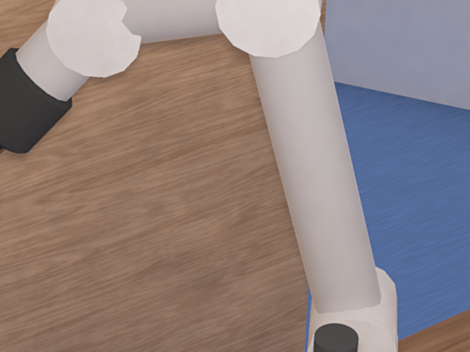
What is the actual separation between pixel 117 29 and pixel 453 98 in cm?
234.4

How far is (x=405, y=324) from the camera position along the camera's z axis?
8.231 feet

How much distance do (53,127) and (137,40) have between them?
343 millimetres

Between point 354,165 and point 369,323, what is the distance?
6.510 ft

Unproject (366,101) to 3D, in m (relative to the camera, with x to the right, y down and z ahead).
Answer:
(0.327, -0.186, 3.243)

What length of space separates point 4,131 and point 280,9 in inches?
9.86

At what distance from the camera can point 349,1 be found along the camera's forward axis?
3.197 meters

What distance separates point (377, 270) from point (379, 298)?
0.139 ft

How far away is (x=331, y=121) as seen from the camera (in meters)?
0.950

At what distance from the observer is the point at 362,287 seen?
1.022 m

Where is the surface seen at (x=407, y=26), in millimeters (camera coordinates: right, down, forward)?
(419, -364, 3170)

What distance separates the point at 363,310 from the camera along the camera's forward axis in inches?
40.48

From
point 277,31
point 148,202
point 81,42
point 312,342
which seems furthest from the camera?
point 148,202

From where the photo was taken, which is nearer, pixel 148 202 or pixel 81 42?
pixel 81 42

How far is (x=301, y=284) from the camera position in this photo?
5.304ft

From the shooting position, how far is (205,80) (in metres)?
1.370

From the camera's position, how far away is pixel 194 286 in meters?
1.508

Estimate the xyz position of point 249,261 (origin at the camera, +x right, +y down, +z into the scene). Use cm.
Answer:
(1.7, 10.1, 154.2)

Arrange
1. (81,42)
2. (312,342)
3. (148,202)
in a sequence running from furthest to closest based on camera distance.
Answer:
(148,202)
(312,342)
(81,42)

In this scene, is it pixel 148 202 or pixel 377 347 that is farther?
pixel 148 202

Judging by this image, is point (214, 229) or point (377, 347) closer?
point (377, 347)

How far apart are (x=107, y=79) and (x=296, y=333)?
509mm

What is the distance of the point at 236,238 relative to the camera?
1511 mm
